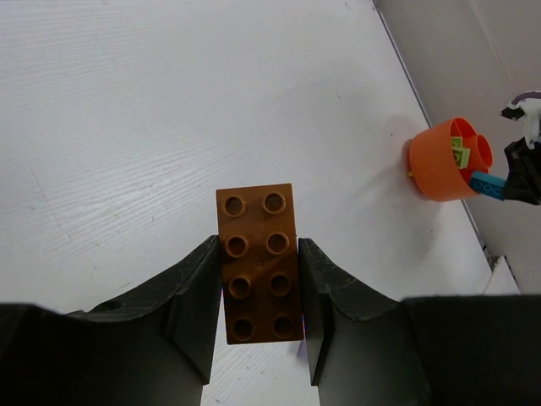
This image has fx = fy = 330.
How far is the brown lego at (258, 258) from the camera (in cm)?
14.0
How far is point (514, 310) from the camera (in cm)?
3.3
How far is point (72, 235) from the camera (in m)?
0.282
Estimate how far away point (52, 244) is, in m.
0.272
